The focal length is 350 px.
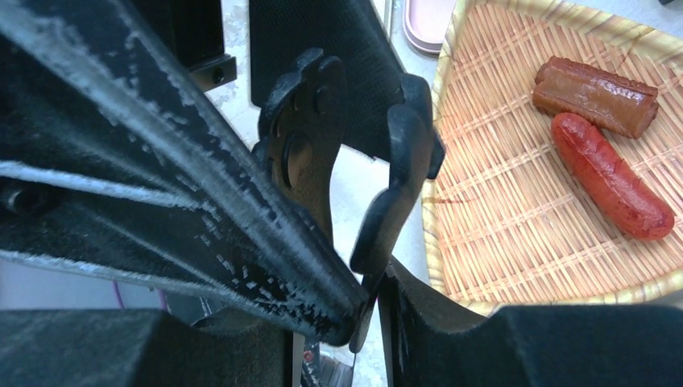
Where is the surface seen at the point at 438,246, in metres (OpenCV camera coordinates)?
(0.066, 0.035, 0.253)

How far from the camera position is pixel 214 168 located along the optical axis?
0.064 m

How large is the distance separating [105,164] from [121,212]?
12mm

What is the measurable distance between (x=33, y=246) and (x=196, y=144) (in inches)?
1.79

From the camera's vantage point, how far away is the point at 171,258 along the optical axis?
0.076 m

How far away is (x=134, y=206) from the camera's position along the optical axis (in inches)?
2.92

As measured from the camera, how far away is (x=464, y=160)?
26.9 centimetres

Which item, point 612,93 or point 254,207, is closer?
point 254,207

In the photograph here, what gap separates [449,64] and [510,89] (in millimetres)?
51

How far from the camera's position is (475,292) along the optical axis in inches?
9.46

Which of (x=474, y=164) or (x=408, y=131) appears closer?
(x=408, y=131)

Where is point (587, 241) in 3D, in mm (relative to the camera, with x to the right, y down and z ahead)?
(162, 29, 234)

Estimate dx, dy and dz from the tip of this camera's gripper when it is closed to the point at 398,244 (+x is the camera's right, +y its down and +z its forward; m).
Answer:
(0.045, 0.014, 0.152)

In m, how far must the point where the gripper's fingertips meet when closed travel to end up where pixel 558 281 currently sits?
0.167

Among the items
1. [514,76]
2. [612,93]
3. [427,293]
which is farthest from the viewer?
[514,76]

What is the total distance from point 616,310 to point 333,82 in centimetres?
7.9

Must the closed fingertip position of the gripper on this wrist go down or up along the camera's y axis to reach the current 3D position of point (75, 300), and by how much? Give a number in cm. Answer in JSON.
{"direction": "down", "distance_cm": 11.1}

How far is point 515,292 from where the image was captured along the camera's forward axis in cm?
23.5

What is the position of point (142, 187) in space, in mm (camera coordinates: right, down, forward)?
(-42, -2, 71)

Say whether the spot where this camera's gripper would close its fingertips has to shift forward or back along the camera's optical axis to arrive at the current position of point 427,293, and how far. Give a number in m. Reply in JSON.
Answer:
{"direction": "back", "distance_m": 0.057}

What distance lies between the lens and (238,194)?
6.6cm

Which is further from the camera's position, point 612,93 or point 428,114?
point 612,93

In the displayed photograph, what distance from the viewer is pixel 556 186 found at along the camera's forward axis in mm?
251

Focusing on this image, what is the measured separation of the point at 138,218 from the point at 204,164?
2.4 cm

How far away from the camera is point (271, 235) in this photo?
2.65 inches

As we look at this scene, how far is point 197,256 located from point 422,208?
0.671 feet

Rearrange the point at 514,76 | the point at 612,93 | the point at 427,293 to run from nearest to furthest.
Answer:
the point at 427,293, the point at 612,93, the point at 514,76
